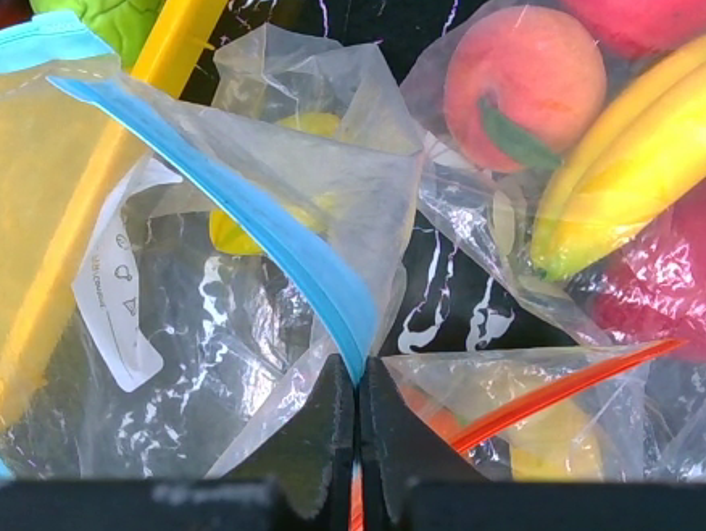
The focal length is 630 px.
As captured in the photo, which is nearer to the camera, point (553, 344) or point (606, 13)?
point (606, 13)

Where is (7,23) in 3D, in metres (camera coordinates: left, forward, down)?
(0.194, 0.360, -0.136)

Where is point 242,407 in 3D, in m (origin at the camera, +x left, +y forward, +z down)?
(0.071, 0.405, 0.091)

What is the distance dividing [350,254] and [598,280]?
0.158 m

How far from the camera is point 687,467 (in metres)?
0.289

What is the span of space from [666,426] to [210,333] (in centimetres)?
26.6

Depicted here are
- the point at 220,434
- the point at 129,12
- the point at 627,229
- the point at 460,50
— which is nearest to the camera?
the point at 627,229

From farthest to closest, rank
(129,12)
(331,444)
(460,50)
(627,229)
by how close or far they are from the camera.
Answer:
(129,12) → (460,50) → (627,229) → (331,444)

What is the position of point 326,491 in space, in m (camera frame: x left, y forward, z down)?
(0.003, 0.073, 0.026)

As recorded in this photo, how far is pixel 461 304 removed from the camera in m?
0.365

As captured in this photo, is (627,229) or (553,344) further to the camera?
(553,344)

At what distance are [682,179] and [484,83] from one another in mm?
95

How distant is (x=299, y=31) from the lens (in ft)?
1.212

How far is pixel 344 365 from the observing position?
0.443 feet

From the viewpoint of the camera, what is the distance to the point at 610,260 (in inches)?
10.14

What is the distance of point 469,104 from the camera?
11.51 inches

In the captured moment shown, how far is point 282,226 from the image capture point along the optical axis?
0.451 feet

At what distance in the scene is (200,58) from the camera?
382mm

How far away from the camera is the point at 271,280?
0.388 metres

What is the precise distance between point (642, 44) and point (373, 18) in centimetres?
14.8

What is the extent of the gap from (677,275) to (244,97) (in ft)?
0.781

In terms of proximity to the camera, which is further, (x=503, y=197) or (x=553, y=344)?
(x=553, y=344)

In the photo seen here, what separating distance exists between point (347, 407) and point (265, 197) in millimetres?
54
